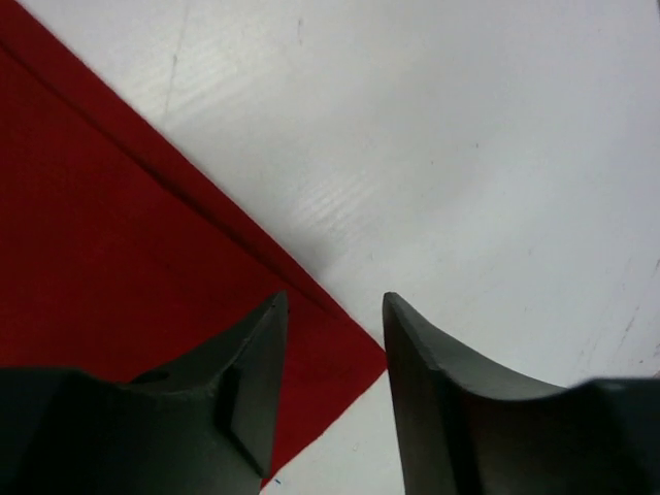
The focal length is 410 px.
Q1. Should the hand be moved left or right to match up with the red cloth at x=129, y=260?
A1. left

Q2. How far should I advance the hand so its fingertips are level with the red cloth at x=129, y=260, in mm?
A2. 15 millimeters

